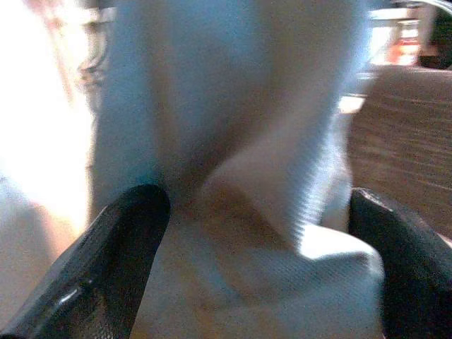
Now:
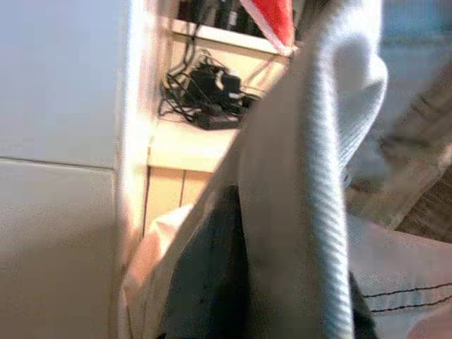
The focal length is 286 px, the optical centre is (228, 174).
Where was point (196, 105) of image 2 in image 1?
hidden
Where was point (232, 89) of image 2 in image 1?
hidden
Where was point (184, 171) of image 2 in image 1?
hidden
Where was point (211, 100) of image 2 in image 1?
hidden
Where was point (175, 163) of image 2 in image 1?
hidden
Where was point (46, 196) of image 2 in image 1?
out of view
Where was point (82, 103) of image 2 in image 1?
out of view
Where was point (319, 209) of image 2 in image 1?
moved
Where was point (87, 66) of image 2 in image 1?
out of view
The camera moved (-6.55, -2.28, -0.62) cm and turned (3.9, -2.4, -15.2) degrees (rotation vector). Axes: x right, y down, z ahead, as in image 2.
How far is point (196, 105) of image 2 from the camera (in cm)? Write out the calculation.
Match in image 1: hidden, so can't triangulate
Estimated depth ≈ 67.9 cm
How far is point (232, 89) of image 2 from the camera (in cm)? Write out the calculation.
Match in image 1: hidden, so can't triangulate
Estimated depth ≈ 81.8 cm
